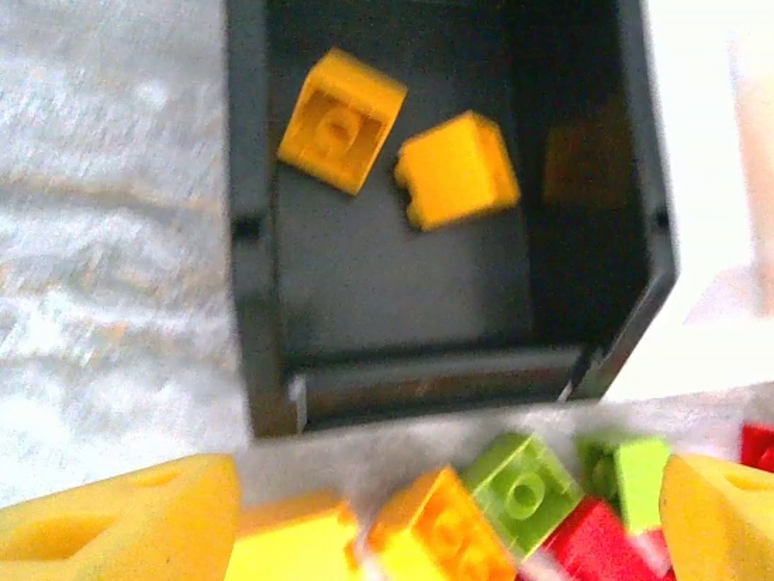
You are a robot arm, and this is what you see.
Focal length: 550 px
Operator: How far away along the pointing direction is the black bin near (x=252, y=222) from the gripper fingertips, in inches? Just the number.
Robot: 2.0
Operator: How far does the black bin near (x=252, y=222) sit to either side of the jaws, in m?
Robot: 0.045 to the left
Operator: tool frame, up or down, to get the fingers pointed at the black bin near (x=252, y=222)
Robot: up
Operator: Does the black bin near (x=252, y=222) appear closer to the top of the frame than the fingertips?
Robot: yes
